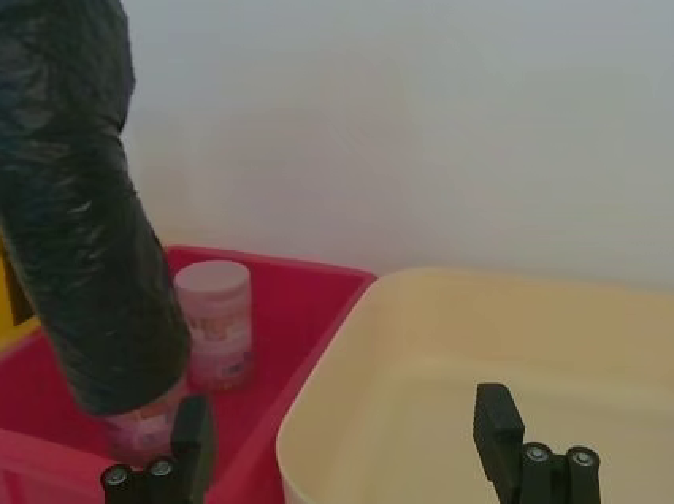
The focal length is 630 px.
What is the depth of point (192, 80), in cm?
50.0
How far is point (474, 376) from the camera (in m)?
0.44
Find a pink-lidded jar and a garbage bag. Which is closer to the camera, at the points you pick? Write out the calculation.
Pink-lidded jar: at (213, 287), depth ≈ 39.7 cm
Garbage bag: at (29, 86), depth ≈ 16.6 cm
Compare the depths: 16.6 < 39.7
Closer: garbage bag
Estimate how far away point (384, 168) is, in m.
0.48
